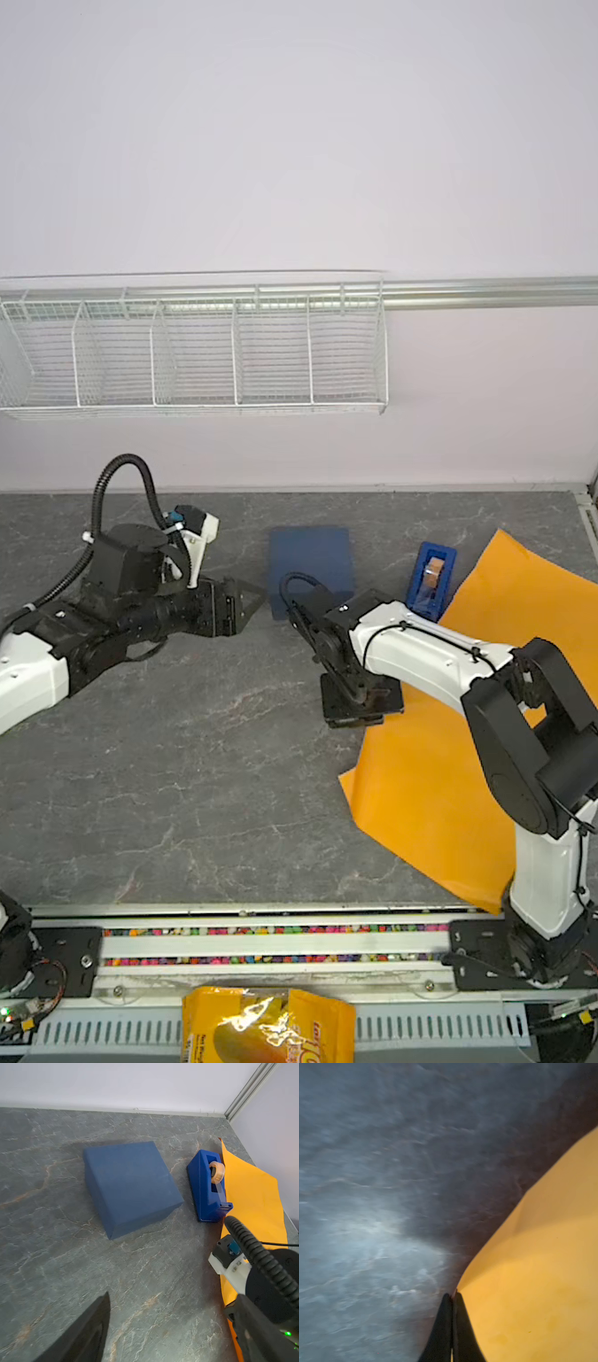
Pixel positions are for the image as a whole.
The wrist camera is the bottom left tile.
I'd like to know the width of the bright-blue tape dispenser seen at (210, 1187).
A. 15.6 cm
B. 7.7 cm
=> B
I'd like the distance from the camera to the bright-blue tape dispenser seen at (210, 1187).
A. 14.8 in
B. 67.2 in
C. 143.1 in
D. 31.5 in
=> A
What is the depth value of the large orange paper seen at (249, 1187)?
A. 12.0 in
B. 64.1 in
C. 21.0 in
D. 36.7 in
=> C
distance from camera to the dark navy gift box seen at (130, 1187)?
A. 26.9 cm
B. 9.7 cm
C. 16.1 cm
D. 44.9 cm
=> A
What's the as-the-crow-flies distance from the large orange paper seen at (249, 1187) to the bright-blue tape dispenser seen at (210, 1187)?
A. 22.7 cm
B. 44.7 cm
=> A
